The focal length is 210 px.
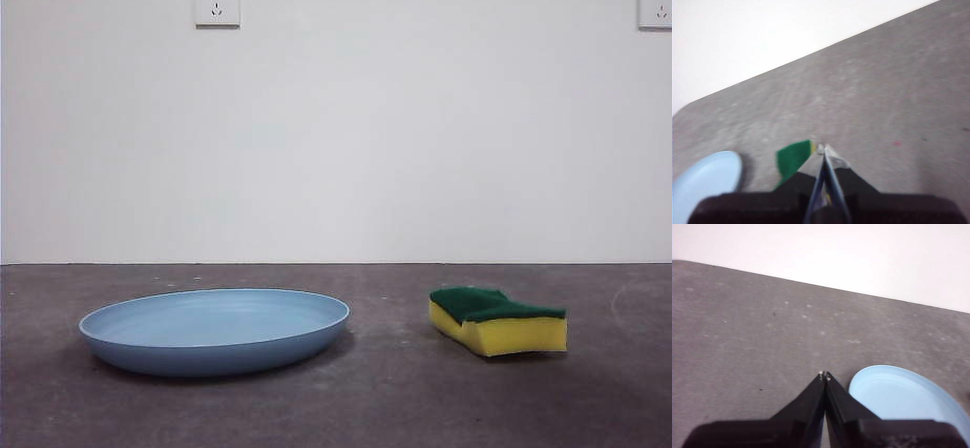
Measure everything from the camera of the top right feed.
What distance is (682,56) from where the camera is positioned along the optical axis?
33.50 inches

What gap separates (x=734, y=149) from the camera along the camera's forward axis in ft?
1.640

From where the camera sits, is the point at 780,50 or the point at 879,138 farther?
the point at 780,50

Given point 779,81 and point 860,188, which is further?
point 779,81

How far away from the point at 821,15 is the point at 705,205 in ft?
2.442

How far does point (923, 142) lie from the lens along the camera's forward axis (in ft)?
0.958

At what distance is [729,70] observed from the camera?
879 millimetres

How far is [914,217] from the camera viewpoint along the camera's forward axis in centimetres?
5.4

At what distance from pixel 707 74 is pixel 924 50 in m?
0.839

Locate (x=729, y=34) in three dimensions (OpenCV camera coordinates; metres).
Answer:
(-0.351, -0.286, 0.780)

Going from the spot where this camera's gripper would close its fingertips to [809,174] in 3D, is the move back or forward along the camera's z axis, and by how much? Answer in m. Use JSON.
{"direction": "back", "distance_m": 0.041}

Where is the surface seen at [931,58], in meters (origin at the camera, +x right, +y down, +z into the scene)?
(0.218, -0.107, 0.432)

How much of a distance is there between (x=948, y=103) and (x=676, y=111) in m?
1.166

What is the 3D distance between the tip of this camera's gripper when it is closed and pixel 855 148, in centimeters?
21.3

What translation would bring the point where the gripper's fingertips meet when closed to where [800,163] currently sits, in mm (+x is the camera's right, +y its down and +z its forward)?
(-37, 56, 195)

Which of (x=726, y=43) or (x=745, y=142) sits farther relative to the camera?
(x=726, y=43)

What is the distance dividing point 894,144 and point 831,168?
235 mm

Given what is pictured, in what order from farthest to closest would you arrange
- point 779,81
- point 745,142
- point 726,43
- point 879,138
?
point 726,43, point 779,81, point 745,142, point 879,138

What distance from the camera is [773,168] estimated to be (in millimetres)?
388

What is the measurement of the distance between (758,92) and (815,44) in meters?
0.270

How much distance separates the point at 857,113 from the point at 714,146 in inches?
15.44

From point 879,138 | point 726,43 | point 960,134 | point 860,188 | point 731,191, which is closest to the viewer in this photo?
point 860,188

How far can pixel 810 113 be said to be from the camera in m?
0.475

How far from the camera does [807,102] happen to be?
20.38 inches

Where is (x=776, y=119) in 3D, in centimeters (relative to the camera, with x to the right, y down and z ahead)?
(-12.0, 2.0, 52.3)

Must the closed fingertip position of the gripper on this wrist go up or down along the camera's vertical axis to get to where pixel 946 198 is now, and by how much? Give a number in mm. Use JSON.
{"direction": "down", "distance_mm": 68}

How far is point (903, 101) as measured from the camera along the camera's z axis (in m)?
0.373
